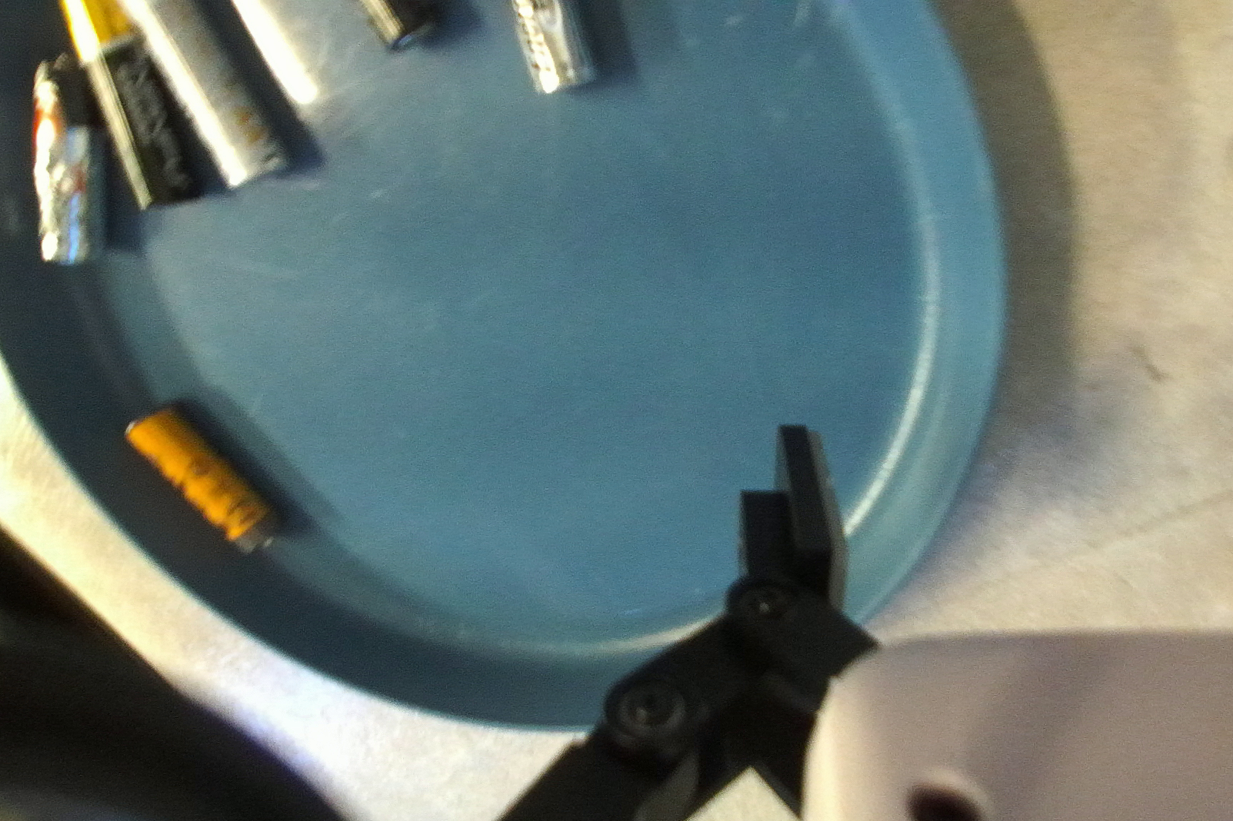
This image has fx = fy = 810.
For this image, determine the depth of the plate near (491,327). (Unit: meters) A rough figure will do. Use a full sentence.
The distance from the camera to the plate near (491,327) is 0.21 meters.
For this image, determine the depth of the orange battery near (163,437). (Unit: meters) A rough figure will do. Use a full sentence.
The distance from the camera to the orange battery near (163,437) is 0.23 meters.
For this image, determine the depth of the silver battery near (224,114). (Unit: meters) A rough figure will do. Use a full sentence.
The distance from the camera to the silver battery near (224,114) is 0.19 meters.
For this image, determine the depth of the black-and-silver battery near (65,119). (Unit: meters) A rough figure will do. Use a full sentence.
The distance from the camera to the black-and-silver battery near (65,119) is 0.19 meters.
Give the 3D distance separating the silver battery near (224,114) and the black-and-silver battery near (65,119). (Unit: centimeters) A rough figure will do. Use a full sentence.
The segment joining the silver battery near (224,114) and the black-and-silver battery near (65,119) has a length of 4 centimeters.
